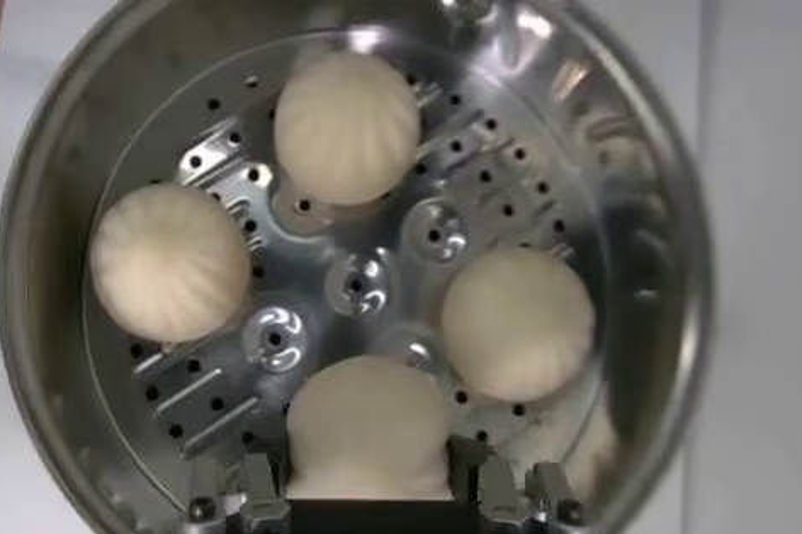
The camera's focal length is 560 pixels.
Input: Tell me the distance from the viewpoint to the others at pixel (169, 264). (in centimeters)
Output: It's about 24.6 cm away.
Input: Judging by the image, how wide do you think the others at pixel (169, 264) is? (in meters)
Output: Around 0.073 m across.
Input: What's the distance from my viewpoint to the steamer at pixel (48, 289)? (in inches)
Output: Close to 9.7 in.
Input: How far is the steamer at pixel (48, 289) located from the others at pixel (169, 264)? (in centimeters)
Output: Looks like 5.6 cm.
